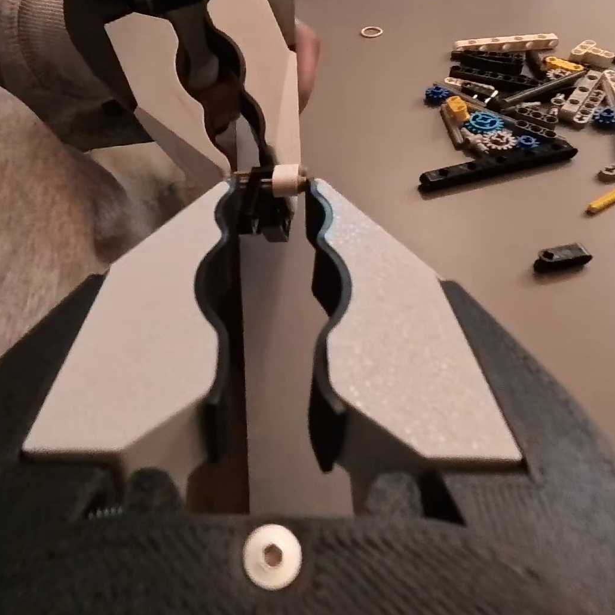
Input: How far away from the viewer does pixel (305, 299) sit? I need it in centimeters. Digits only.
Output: 22.1
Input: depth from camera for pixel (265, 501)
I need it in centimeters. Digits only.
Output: 17.7
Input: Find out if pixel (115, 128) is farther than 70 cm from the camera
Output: Nope
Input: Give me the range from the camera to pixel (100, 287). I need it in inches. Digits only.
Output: 3.5
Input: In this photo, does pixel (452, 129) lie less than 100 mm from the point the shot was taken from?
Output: Nope
